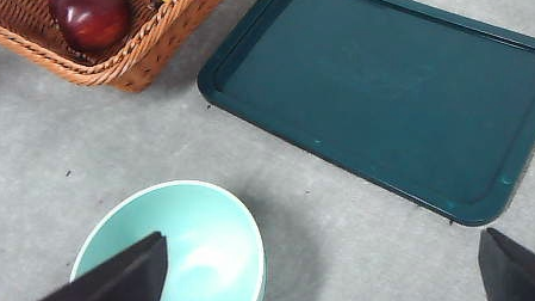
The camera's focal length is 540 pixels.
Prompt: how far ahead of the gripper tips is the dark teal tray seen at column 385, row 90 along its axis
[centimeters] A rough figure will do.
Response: 30 cm

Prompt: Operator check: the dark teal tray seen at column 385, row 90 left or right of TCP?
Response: Right

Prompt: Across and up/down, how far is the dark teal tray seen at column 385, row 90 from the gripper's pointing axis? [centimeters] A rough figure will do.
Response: Right by 5 cm, then down by 6 cm

